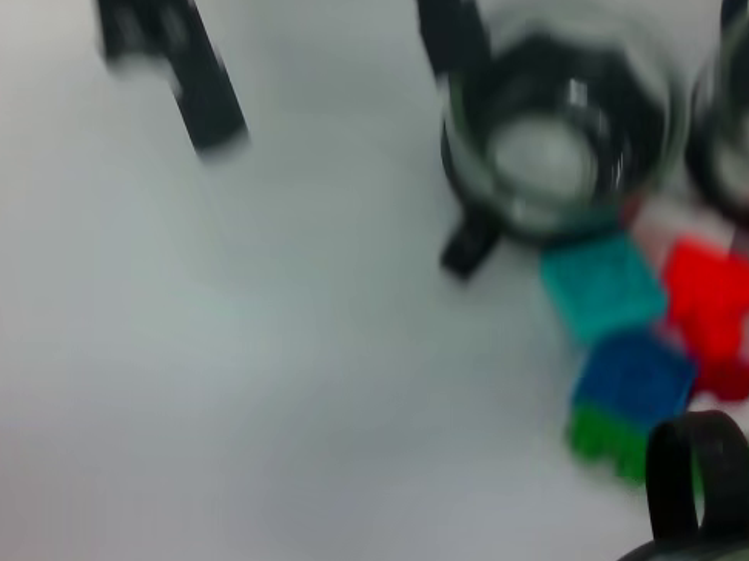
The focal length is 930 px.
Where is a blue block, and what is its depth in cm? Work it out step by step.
Location: (603, 288)
Opposite edges: (555, 302), (649, 271)
Apparent size = sqrt((649 - 555)**2 + (302 - 271)**2) = 99 px
Actual size ~ 3.3 cm
Depth = focal length * actual size / apparent size = 930 * 3.3 / 99 = 31.0 cm
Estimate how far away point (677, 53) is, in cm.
35.5
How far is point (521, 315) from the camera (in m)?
0.33
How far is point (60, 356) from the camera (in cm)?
32.3
